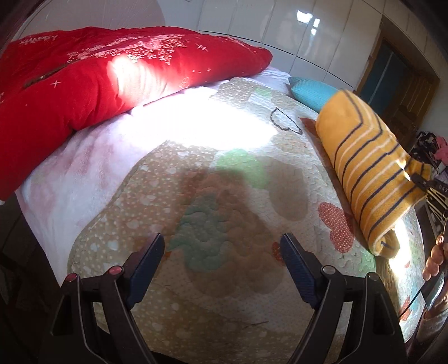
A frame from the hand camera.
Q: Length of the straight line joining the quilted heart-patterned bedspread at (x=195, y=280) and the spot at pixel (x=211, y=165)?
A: 6.5 inches
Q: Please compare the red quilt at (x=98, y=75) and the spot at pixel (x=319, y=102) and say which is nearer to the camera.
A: the red quilt at (x=98, y=75)
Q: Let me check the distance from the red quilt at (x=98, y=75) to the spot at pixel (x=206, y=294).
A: 14.4 inches
